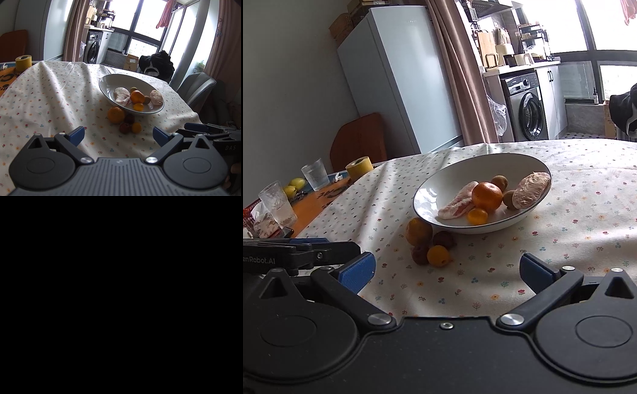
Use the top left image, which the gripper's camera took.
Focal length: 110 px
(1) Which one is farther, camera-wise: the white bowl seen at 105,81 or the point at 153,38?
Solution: point at 153,38
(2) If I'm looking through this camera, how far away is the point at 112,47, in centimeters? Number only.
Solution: 277.3
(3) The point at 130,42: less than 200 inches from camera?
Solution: Yes.
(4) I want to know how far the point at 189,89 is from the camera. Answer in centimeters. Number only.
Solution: 112.0
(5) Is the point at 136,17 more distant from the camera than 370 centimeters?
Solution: No.
